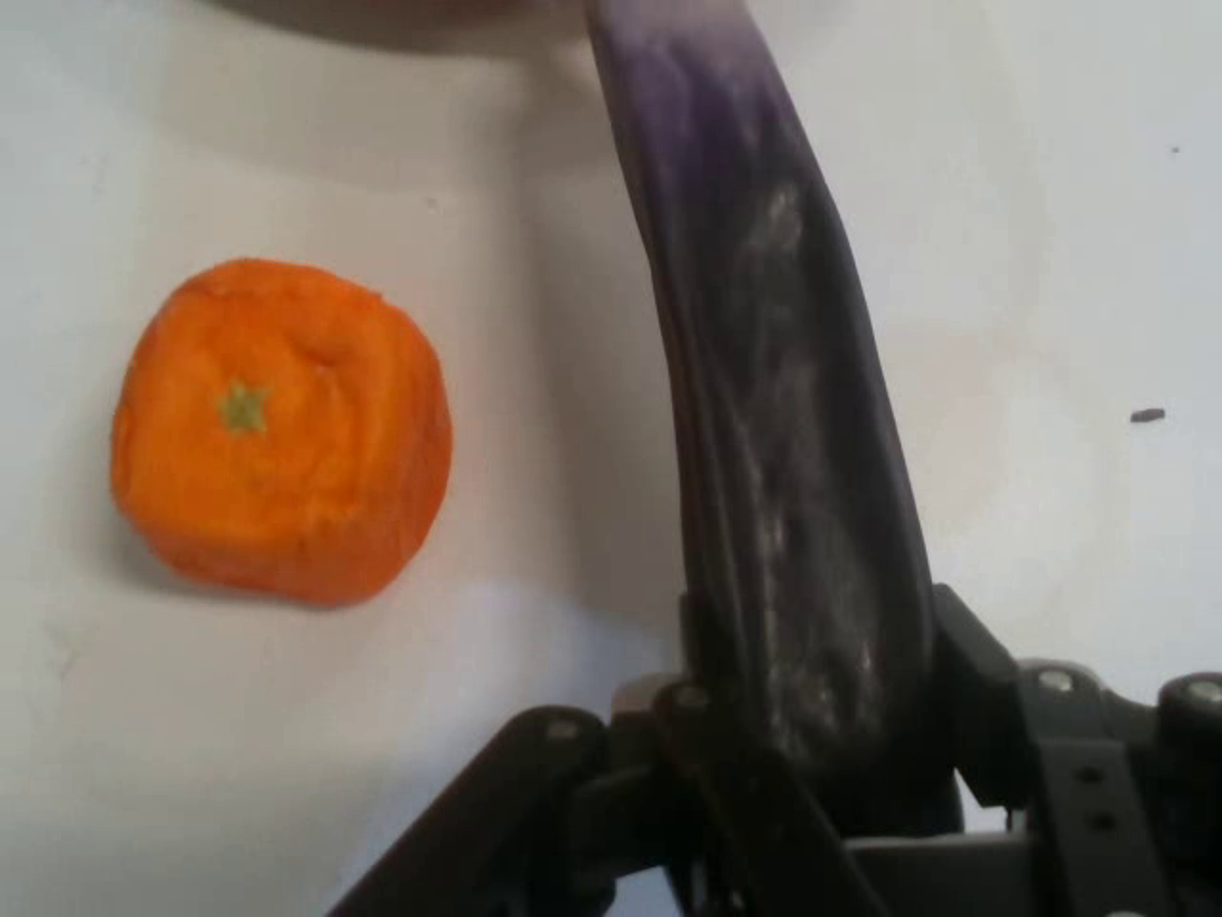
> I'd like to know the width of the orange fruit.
About 6.5 cm
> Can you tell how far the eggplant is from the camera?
About 16.9 cm
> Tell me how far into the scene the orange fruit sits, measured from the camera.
About 19.4 cm
